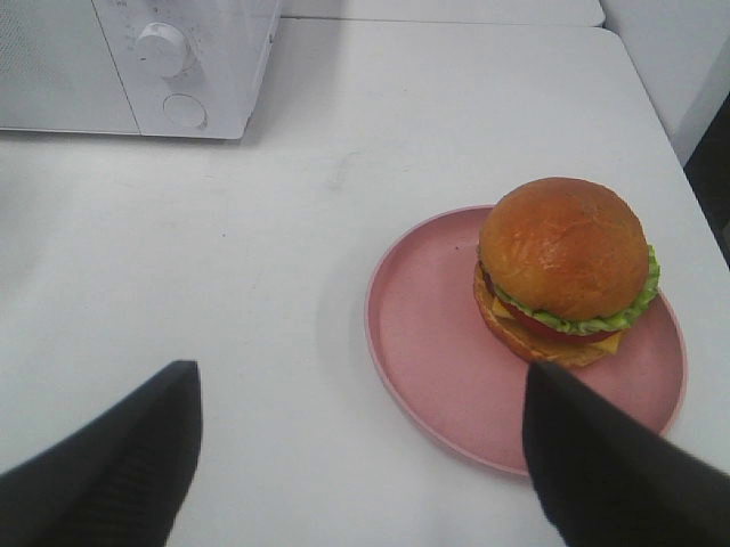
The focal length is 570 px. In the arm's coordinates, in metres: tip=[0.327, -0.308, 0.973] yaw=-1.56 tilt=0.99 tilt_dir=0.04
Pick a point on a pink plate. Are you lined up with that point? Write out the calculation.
Pink plate: pixel (447, 370)
Spot straight below the gripper: below the image
Gap right in the image ~ 0.049 m
Gap up in the image ~ 0.114 m
Image right, in the arm's axes = (cos(yaw), sin(yaw)) = (cos(-1.56), sin(-1.56)) = (0.011, -1.000)
Image up, in the arm's axes = (-sin(yaw), cos(yaw)) = (1.000, 0.011)
Move = gap right * image right + gap up * image up = 0.049 * (0.011, -1.000) + 0.114 * (1.000, 0.011) = (0.115, -0.048) m
New position = tip + move = (0.327, -0.308) + (0.115, -0.048) = (0.442, -0.356) m
Length of the move = sqrt(0.115**2 + (-0.048)**2) = 0.125 m
Lined up (within 0.02 m)? 0.125 >= 0.02, so no
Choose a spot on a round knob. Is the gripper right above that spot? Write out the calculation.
Round knob: pixel (163, 50)
Spot straight below the gripper: below the image
Gap right in the image ~ -0.152 m
Gap up in the image ~ 0.332 m
Image right, in the arm's axes = (cos(yaw), sin(yaw)) = (cos(-1.56), sin(-1.56)) = (0.011, -1.000)
Image up, in the arm's axes = (-sin(yaw), cos(yaw)) = (1.000, 0.011)
Move = gap right * image right + gap up * image up = -0.152 * (0.011, -1.000) + 0.332 * (1.000, 0.011) = (0.330, 0.156) m
New position = tip + move = (0.327, -0.308) + (0.330, 0.156) = (0.657, -0.152) m
Length of the move = sqrt(0.330**2 + 0.156**2) = 0.365 m
Lined up (within 0.02 m)? 0.365 >= 0.02, so no
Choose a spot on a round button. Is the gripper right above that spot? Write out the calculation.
Round button: pixel (184, 108)
Spot straight below the gripper: below the image
Gap right in the image ~ -0.158 m
Gap up in the image ~ 0.345 m
Image right, in the arm's axes = (cos(yaw), sin(yaw)) = (cos(-1.56), sin(-1.56)) = (0.011, -1.000)
Image up, in the arm's axes = (-sin(yaw), cos(yaw)) = (1.000, 0.011)
Move = gap right * image right + gap up * image up = -0.158 * (0.011, -1.000) + 0.345 * (1.000, 0.011) = (0.343, 0.162) m
New position = tip + move = (0.327, -0.308) + (0.343, 0.162) = (0.670, -0.146) m
Length of the move = sqrt(0.343**2 + 0.162**2) = 0.379 m
Lined up (within 0.02 m)? 0.379 >= 0.02, so no
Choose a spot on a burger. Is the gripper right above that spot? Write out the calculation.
Burger: pixel (566, 272)
Spot straight below the gripper: below the image
Gap right in the image ~ 0.114 m
Gap up in the image ~ 0.140 m
Image right, in the arm's axes = (cos(yaw), sin(yaw)) = (cos(-1.56), sin(-1.56)) = (0.011, -1.000)
Image up, in the arm's axes = (-sin(yaw), cos(yaw)) = (1.000, 0.011)
Move = gap right * image right + gap up * image up = 0.114 * (0.011, -1.000) + 0.140 * (1.000, 0.011) = (0.141, -0.112) m
New position = tip + move = (0.327, -0.308) + (0.141, -0.112) = (0.468, -0.420) m
Length of the move = sqrt(0.141**2 + (-0.112)**2) = 0.180 m
Lined up (within 0.02 m)? 0.180 >= 0.02, so no
